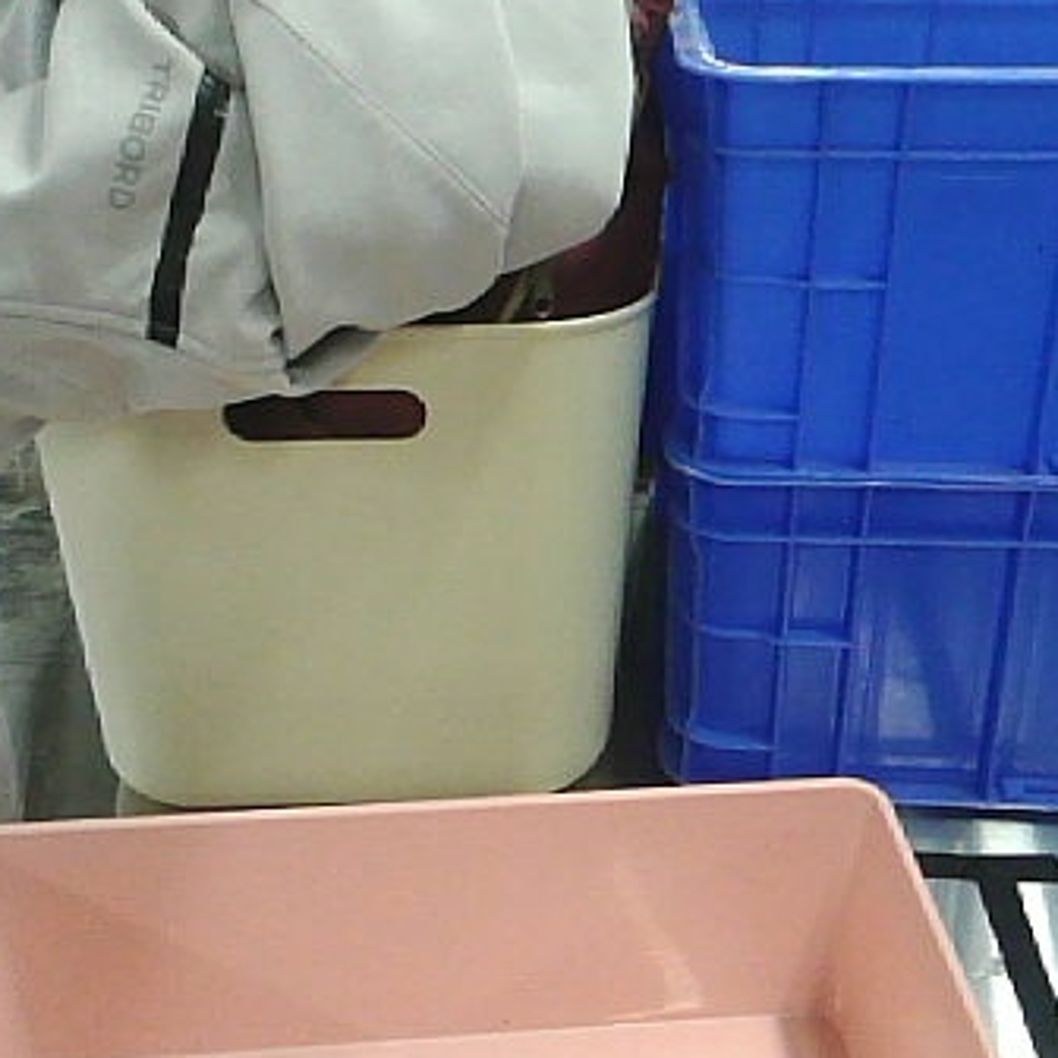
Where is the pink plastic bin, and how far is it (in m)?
(738, 1015), 0.574 m
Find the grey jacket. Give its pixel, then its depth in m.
(291, 67), 0.459 m
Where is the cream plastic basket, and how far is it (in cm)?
(401, 571), 62.6 cm
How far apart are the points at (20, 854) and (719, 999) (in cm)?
25.4
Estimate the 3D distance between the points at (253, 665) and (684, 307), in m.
0.23
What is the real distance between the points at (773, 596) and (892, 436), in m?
0.09
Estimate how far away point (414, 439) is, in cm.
60.1
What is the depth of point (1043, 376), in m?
0.59
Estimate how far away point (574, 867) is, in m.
0.54
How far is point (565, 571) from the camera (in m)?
0.63
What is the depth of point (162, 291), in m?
0.47
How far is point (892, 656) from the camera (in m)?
0.66
